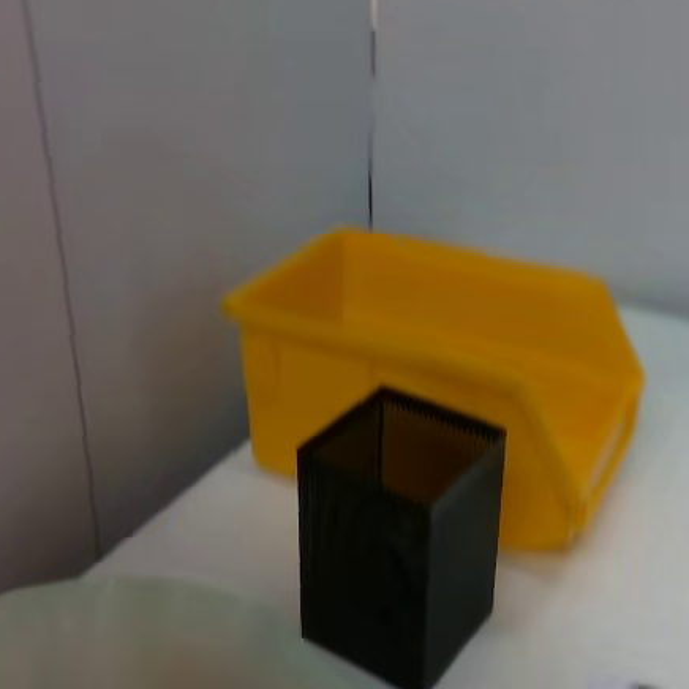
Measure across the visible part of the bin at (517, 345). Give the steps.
True span ≈ 23.8 cm
Opposite edges: (242, 347), (632, 429)
Apparent span = sqrt((632 - 242)^2 + (429 - 347)^2) = 399 px
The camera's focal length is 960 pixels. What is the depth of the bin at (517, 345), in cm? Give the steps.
Distance = focal length * true span / apparent span = 960 * 23.8 / 399 = 57.3 cm
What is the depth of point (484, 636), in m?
0.479
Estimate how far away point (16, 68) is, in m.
0.462
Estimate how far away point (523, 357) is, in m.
0.613
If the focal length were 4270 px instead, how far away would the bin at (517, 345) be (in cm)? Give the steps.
Distance = focal length * true span / apparent span = 4270 * 23.8 / 399 = 254.7 cm
